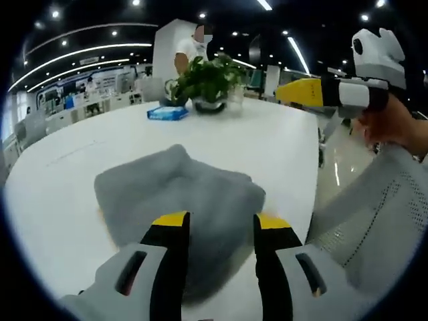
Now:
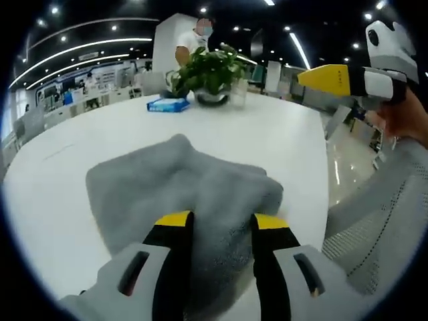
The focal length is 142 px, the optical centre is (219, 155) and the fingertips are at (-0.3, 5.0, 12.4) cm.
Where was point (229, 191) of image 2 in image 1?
[220, 196]
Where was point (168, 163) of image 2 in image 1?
[167, 171]
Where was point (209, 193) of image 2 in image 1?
[204, 198]
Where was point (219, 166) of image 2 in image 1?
[213, 174]
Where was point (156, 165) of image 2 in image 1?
[157, 173]
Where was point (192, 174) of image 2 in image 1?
[188, 181]
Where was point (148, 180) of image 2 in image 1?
[149, 185]
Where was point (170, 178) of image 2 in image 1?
[169, 184]
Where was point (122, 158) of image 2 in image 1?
[125, 165]
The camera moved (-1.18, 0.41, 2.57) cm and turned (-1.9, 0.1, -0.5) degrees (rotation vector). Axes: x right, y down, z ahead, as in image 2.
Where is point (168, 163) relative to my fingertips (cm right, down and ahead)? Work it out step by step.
Same point in image 1: (167, 171)
Lens distortion: small
With the camera's turn undone = (167, 171) rotated by (1.9, -0.1, 0.5) degrees = (167, 166)
Parallax in y = 166 - 163 = 3 px, too small to triangulate
Depth by eye ≈ 15.8 cm
Right of the camera ≈ -5.9 cm
Down from the camera ≈ 1.0 cm
From the fingertips = (right, down, depth) - fingertips = (-5.9, 1.0, 15.8) - (-0.3, 5.0, 12.4) = (-5.6, -4.0, 3.4) cm
Is that point where the fingertips would close? no
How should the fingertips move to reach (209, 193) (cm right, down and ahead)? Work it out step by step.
Same point in image 1: (204, 198)
Lens distortion: small
With the camera's turn undone = (204, 198) rotated by (1.9, -0.1, 0.5) degrees = (204, 193)
Parallax in x = 204 - 209 = -5 px, too small to triangulate
Depth by eye ≈ 13.1 cm
Right of the camera = (x - centre x) * depth / focal length = (209 - 219) * 13.1 / 142 = -0.9 cm
Down from the camera = (y - centre y) * depth / focal length = (193 - 155) * 13.1 / 142 = 3.5 cm
From the fingertips = (right, down, depth) - fingertips = (-0.9, 3.5, 13.1) - (-0.3, 5.0, 12.4) = (-0.6, -1.5, 0.7) cm
Is that point where the fingertips would close? maybe
